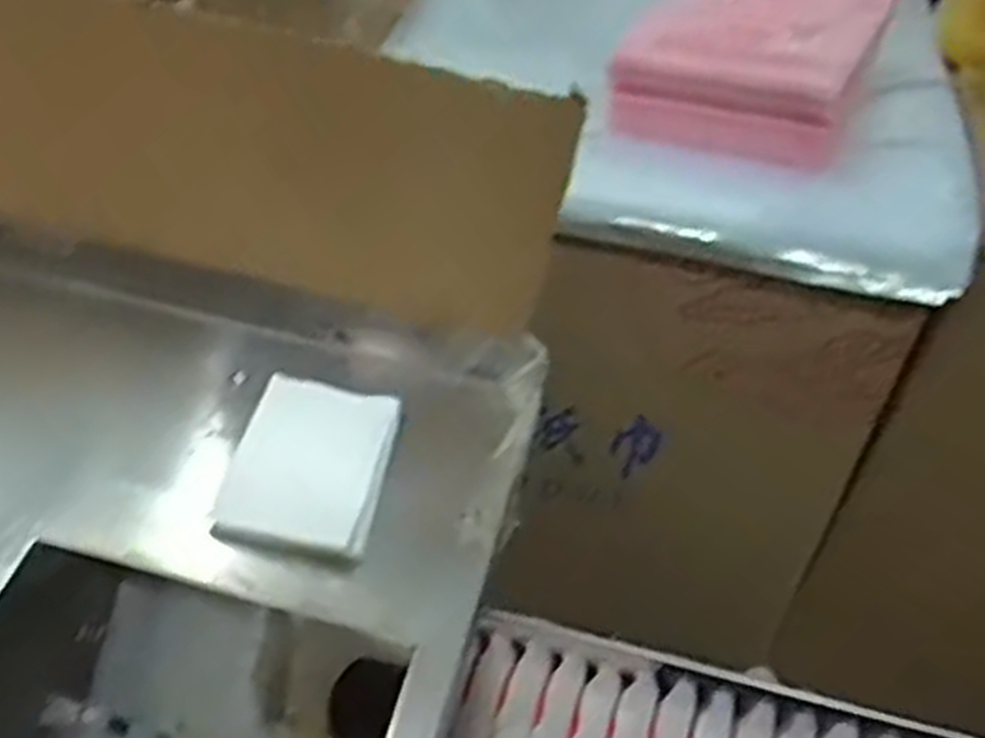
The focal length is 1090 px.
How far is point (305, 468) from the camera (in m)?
0.508
